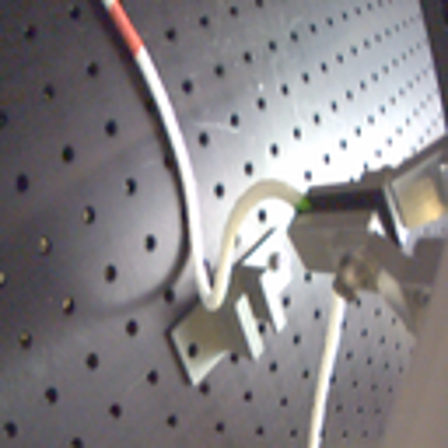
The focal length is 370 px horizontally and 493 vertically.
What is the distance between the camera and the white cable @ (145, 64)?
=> 7 inches
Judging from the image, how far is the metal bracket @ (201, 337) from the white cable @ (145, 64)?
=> 5 inches
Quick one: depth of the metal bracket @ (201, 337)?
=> 8 inches
